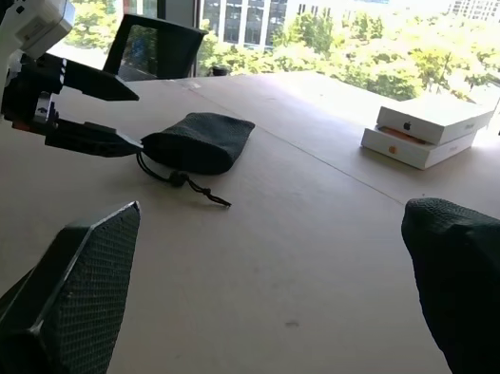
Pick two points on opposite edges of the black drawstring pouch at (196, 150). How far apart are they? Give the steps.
True size: about 9.5 cm
Opposite edges: (147, 136), (233, 162)
Size in pixels = sqrt((233 - 147)^2 + (162 - 136)^2) = 90 px
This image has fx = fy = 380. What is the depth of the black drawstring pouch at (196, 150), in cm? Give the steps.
Distance from the camera = focal length * true size / size in pixels = 380 * 9.5 / 90 = 40.1 cm
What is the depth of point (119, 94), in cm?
36.2
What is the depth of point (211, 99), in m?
0.66
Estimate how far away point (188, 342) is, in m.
0.21
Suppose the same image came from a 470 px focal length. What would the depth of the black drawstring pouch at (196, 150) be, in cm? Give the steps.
Distance from the camera = focal length * true size / size in pixels = 470 * 9.5 / 90 = 49.6 cm
